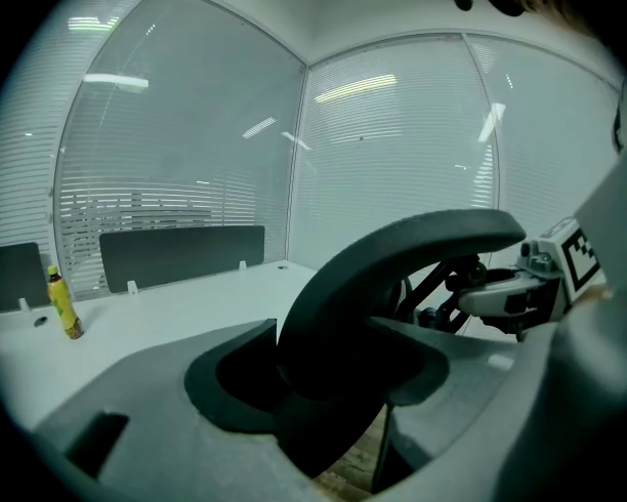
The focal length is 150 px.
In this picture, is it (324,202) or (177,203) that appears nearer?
(177,203)

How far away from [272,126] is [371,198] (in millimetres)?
770

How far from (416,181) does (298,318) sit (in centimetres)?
79.5

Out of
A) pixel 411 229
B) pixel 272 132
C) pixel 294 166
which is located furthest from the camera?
pixel 294 166

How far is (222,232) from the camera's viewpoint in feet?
2.367

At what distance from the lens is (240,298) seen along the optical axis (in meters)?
0.574

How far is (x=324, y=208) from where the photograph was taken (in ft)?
2.994

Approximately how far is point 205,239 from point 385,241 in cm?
80.9

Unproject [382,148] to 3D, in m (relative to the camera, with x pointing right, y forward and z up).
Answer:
(0.352, 0.658, 0.529)

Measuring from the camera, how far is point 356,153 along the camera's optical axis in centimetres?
74.4

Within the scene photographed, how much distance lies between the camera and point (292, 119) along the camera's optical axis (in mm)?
905

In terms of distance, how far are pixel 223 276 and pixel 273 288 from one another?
28.4 cm

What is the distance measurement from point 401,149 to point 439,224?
828 millimetres

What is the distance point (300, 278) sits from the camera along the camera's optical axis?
843 mm

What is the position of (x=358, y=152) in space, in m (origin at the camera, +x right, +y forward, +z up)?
(0.242, 0.738, 0.543)

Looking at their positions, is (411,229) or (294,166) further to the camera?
(294,166)

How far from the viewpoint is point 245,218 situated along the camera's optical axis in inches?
32.71

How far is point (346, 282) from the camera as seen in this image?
0.220 feet

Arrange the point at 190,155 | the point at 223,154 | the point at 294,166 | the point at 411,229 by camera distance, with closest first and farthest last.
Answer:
the point at 411,229 → the point at 190,155 → the point at 223,154 → the point at 294,166

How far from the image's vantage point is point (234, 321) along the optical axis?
445 millimetres

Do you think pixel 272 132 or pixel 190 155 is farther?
pixel 272 132

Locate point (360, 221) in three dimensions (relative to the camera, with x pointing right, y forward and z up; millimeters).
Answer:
(247, 790, 155)

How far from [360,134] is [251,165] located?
63.7cm
